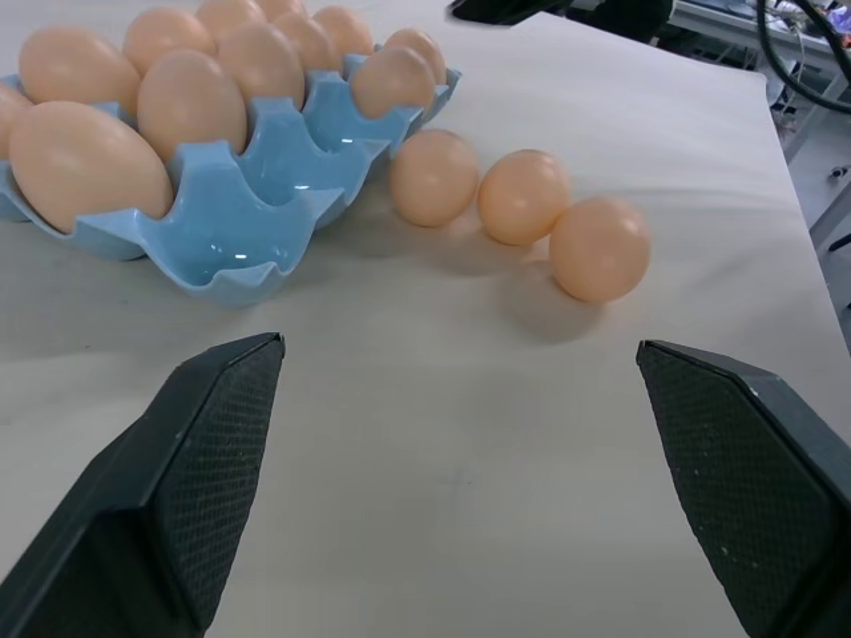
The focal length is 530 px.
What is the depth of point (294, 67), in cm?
23.6
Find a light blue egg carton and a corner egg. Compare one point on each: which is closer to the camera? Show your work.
Light blue egg carton: at (246, 213), depth ≈ 18.5 cm
Corner egg: at (81, 162), depth ≈ 15.6 cm
Compare the depths: 15.6 < 18.5
Closer to the camera: corner egg
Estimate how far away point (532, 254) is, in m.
0.229
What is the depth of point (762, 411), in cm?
6.8
